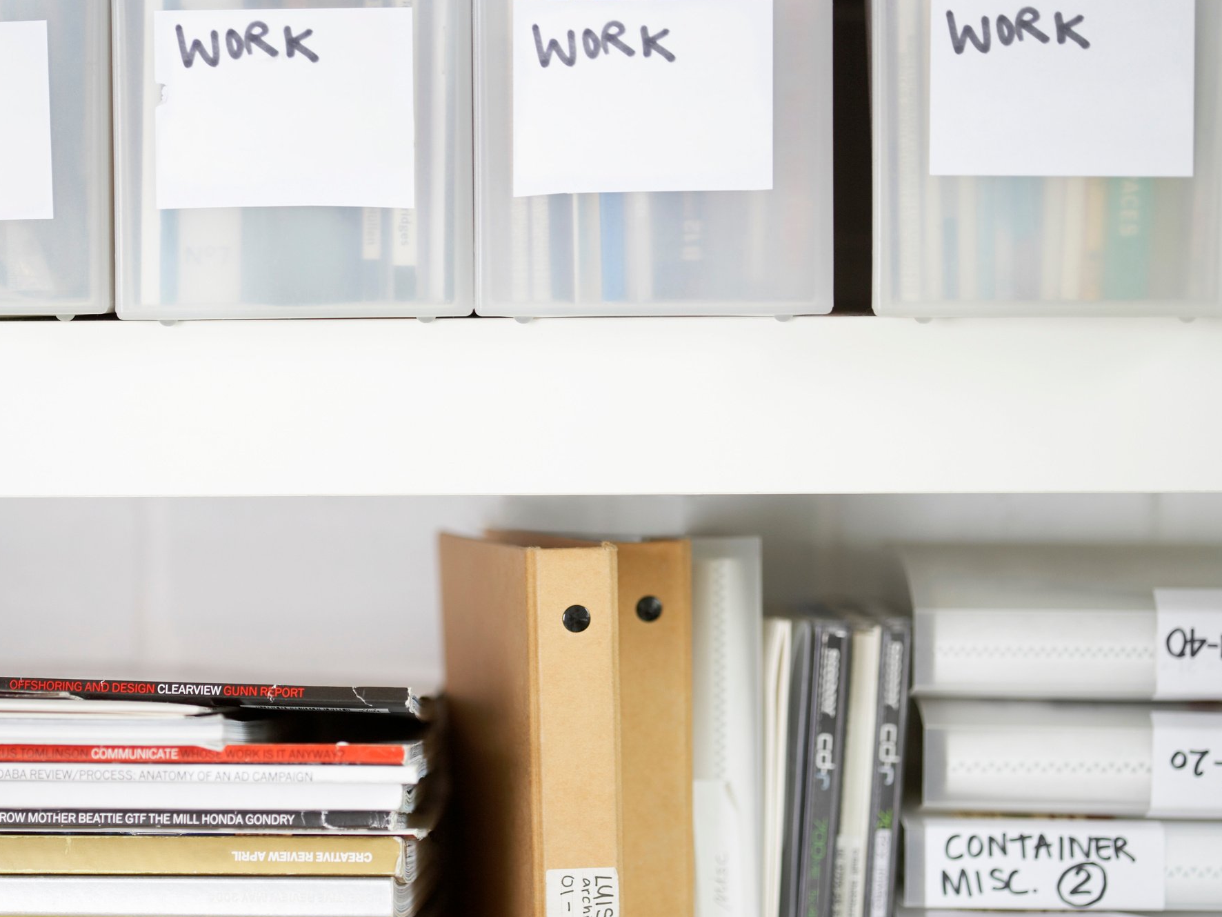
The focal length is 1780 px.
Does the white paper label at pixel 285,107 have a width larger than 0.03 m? Yes.
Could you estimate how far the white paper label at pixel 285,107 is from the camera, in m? 0.511 m.
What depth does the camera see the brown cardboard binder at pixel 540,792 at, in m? It's 0.565 m away.
